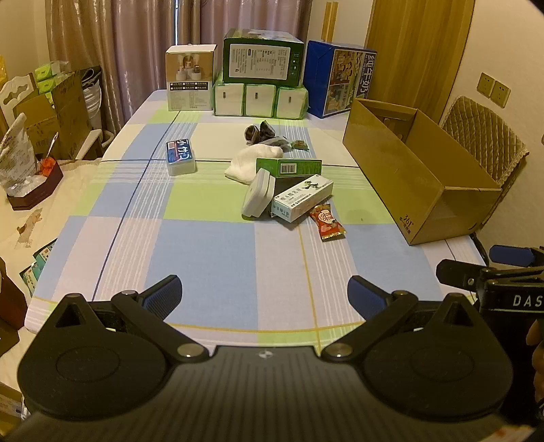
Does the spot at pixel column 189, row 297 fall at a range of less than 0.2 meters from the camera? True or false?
false
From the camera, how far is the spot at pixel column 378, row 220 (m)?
0.430 meters
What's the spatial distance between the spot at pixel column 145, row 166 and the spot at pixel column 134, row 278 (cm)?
26.8 centimeters
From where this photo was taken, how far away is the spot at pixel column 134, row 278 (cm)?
30.5 centimeters
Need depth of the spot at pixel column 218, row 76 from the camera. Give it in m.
0.637 meters
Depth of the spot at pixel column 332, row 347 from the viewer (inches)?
2.4 inches
